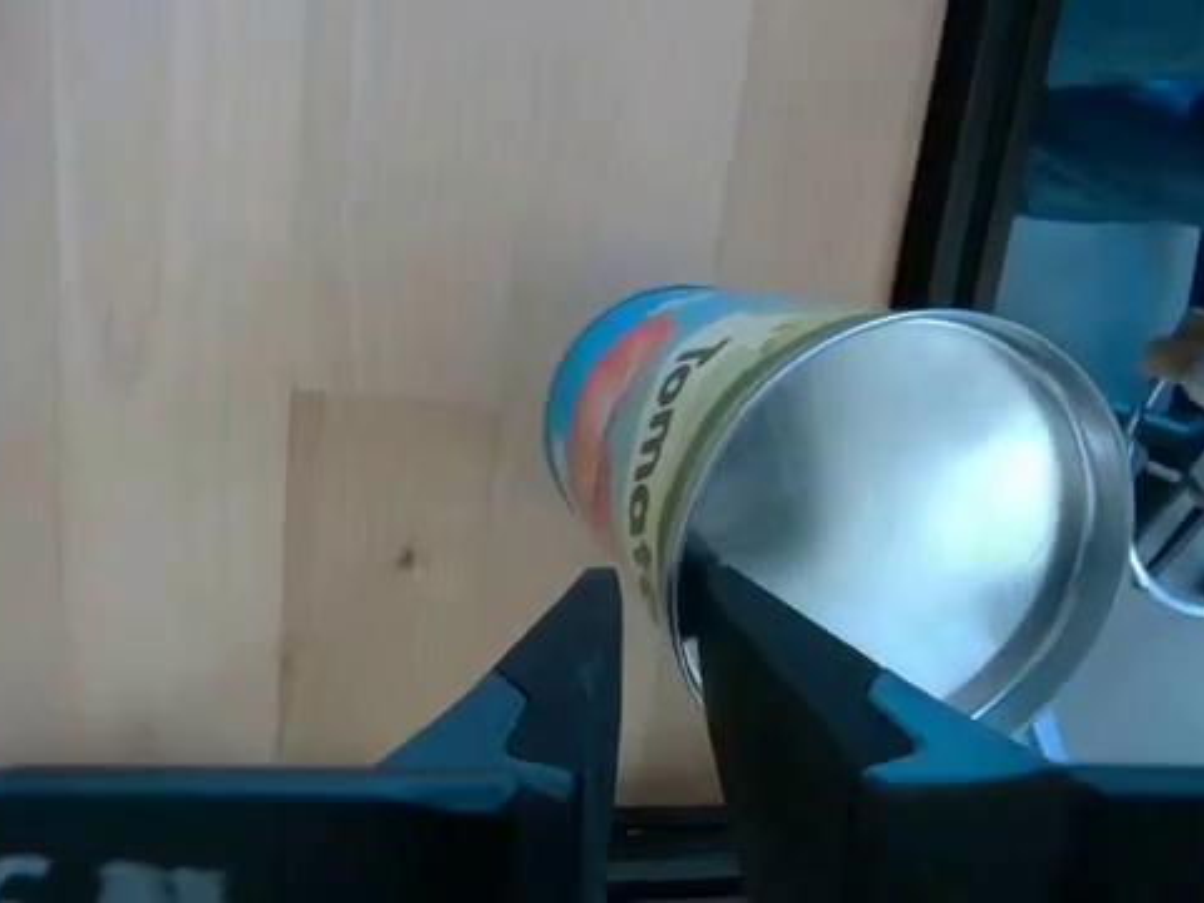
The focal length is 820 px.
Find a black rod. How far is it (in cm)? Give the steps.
Position in the image: (989, 151)
Opposite edges: (922, 143), (1023, 163)
Apparent span = sqrt((1023 - 922)^2 + (163 - 143)^2) = 103 px
Physical span ≈ 2.4 cm
Distance from the camera = focal length * physical span / apparent span = 820 * 2.4 / 103 = 19.1 cm
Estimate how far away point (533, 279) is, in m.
0.180
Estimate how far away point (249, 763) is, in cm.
20.0
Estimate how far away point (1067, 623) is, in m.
0.118
